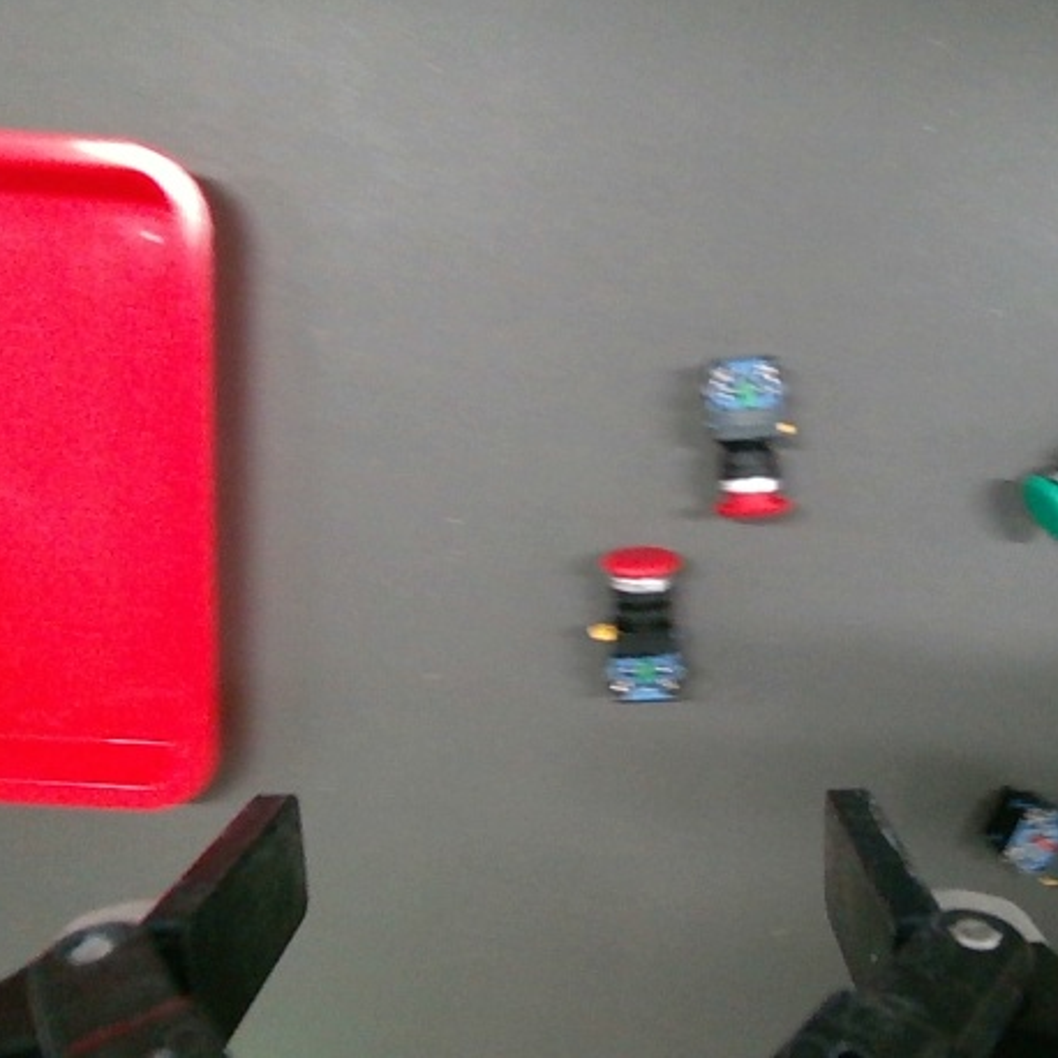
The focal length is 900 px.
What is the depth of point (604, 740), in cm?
49.4
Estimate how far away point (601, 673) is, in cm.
48.7
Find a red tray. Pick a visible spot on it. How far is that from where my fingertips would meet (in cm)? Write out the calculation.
Where the fingertips would meet: pixel (567, 852), depth ≈ 16.4 cm
Red tray: pixel (45, 259), depth ≈ 44.5 cm
Forward = object depth - fingertip depth = 44.5 - 16.4 = 28.1 cm
Right of the fingertips ≈ -28.0 cm
Down from the fingertips ≈ -19.0 cm
Total distance = √(forward² + right² + down²) = √(28.1² + (-28.0)² + (-19.0)²) = 44.0 cm
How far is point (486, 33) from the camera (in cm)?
43.4
